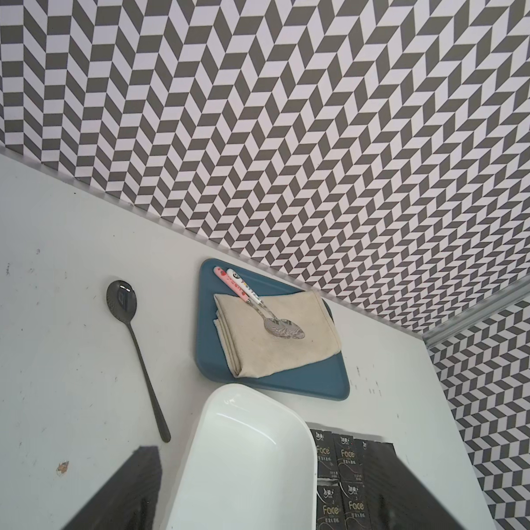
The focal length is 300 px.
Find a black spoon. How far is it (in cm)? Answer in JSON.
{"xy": [121, 297], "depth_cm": 41.7}
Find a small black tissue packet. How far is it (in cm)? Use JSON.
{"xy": [327, 464], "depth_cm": 43.7}
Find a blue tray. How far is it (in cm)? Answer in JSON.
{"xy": [318, 380], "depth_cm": 54.4}
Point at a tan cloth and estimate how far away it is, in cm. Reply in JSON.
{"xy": [259, 354], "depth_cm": 48.1}
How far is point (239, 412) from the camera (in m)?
0.392
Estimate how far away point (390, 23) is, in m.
0.378
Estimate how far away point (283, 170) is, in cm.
51.4
